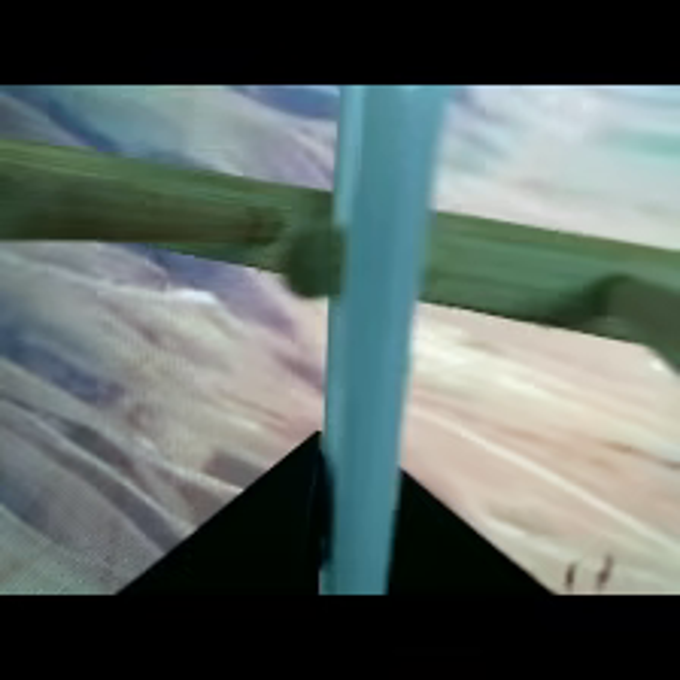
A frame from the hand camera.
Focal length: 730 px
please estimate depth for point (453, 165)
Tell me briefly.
15.4 centimeters.
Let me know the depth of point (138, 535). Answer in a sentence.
Point (138, 535) sits about 18.4 centimeters away.
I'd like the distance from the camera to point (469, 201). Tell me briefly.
15.4 centimeters.
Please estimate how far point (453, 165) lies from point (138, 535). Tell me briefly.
~11.7 centimeters
